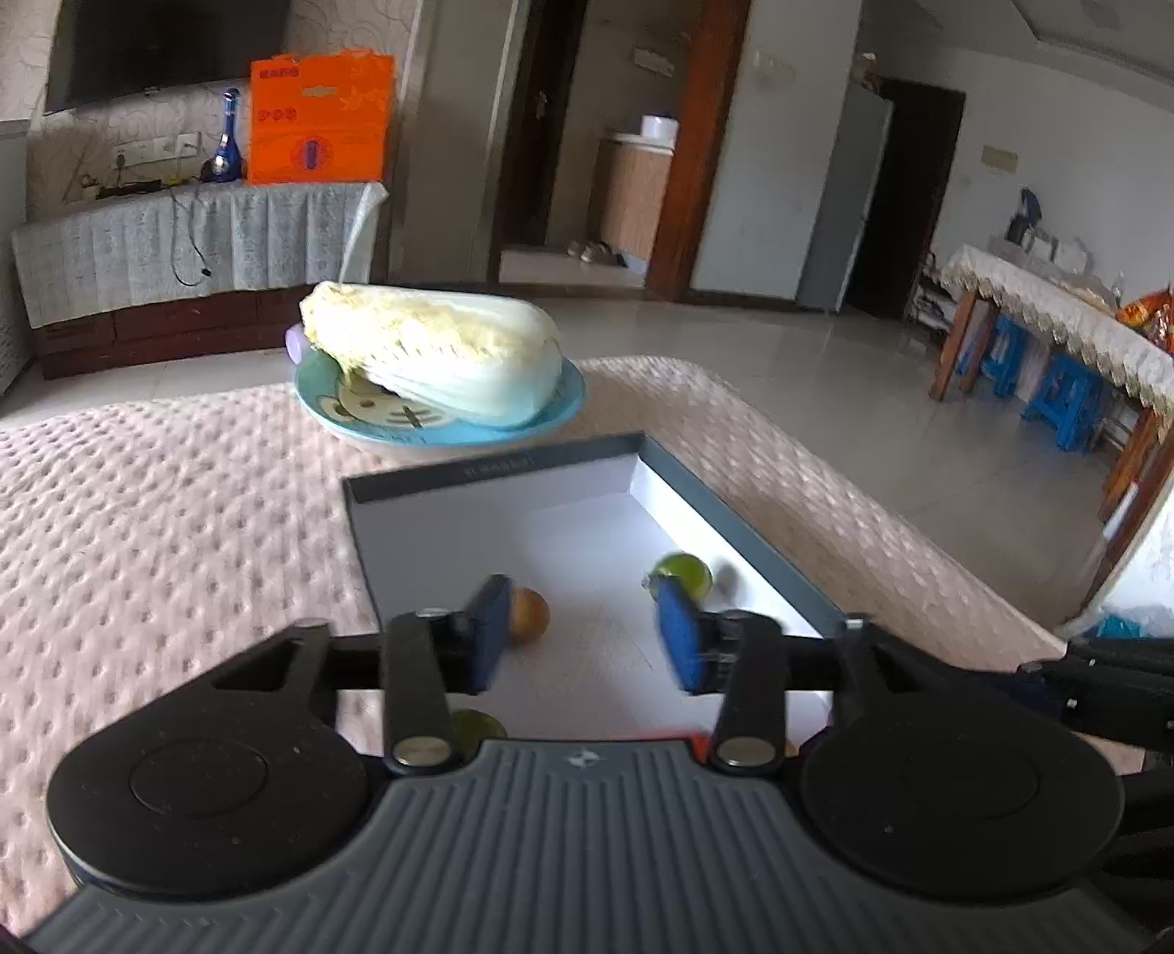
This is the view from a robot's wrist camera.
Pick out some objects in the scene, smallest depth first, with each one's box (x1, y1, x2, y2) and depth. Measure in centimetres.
1. brown ball: [510, 587, 550, 646]; 21.7 cm
2. green round fruit: [645, 552, 713, 604]; 24.7 cm
3. blue plate: [294, 348, 586, 447]; 36.0 cm
4. orange paper bag: [247, 50, 394, 184]; 114.5 cm
5. blue glass bottle: [209, 87, 243, 183]; 124.4 cm
6. gray refrigerator: [796, 82, 893, 313]; 259.0 cm
7. blue plastic stool: [958, 313, 1029, 398]; 267.2 cm

